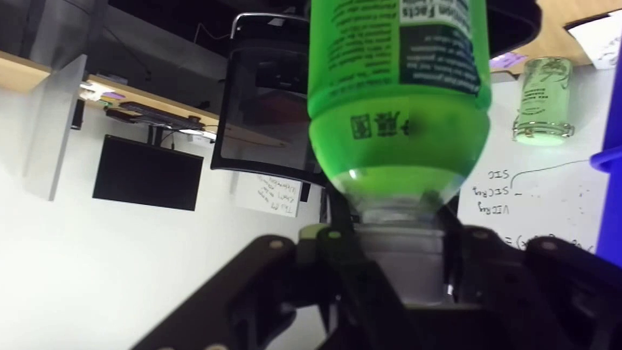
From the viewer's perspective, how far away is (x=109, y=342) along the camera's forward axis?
2.58 metres

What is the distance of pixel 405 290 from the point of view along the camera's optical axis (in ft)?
0.44

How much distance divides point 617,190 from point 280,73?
160.2cm

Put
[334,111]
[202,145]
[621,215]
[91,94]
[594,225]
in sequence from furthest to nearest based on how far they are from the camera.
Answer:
[202,145] → [91,94] → [594,225] → [621,215] → [334,111]

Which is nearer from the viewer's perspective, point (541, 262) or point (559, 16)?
point (541, 262)

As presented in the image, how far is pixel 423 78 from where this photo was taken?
0.418 ft

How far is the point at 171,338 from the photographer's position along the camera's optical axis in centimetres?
8.4

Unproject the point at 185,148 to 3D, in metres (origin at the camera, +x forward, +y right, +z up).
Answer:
(2.903, -0.920, 0.198)

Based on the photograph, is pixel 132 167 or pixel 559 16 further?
pixel 132 167

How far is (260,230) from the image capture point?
3.32 meters

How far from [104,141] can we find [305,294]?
8.476 ft

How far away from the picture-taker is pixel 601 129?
0.79 metres

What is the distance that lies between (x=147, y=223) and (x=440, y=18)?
2.85m

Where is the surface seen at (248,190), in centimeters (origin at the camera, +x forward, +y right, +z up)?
(314.5, -49.7, -12.3)

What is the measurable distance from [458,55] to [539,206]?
0.88 m

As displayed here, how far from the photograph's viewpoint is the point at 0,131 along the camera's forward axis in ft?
6.89

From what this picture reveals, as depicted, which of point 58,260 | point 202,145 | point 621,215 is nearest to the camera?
point 621,215

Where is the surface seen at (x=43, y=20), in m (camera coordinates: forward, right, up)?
(2.123, -1.430, 0.829)

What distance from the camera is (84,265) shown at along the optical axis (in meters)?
2.46

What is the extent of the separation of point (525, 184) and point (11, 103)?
96.58 inches

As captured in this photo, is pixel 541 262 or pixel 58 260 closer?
pixel 541 262

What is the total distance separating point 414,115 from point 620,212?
0.32 m

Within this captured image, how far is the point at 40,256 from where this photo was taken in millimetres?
2295
